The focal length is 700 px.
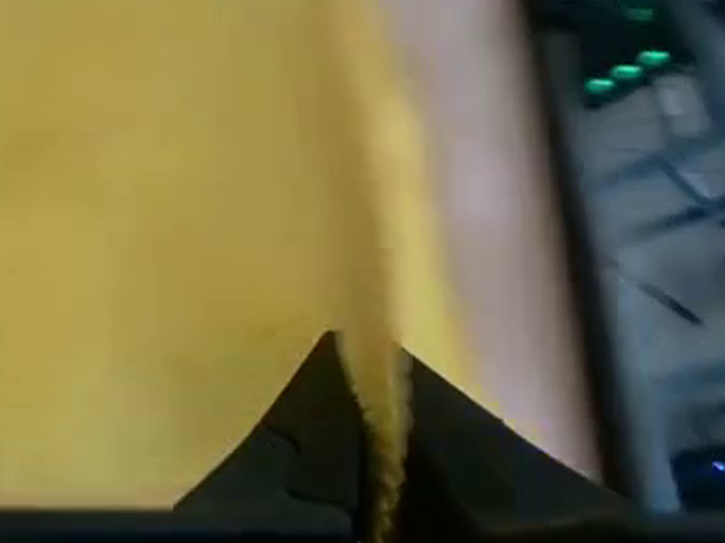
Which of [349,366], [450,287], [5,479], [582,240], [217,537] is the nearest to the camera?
[217,537]

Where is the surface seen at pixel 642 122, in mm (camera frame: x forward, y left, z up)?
(3449, -1313, 708)

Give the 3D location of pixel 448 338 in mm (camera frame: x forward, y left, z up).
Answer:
(302, -35, -28)

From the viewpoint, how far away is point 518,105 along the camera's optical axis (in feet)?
1.478

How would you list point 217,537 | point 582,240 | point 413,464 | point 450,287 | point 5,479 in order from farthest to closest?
point 582,240, point 450,287, point 5,479, point 413,464, point 217,537

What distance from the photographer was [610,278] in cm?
43.8

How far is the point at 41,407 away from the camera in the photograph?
0.154 m

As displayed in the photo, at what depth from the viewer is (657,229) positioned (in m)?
3.544

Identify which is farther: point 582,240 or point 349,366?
point 582,240

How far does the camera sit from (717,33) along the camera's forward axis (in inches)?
127.42

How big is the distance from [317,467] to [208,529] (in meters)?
0.032

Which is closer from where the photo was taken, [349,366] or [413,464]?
[413,464]

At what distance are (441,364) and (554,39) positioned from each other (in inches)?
13.40

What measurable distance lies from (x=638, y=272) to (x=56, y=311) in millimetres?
3378

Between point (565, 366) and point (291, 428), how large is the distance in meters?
0.325

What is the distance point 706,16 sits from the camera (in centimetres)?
323.4

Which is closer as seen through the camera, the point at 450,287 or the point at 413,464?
the point at 413,464

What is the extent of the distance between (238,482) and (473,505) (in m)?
0.020

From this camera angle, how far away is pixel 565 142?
483 millimetres

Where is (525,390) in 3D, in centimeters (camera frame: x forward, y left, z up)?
(33.6, -7.4, -5.5)

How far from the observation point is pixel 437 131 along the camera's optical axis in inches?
14.10

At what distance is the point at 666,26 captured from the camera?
329.4 centimetres

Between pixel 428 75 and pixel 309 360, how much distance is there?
0.304m
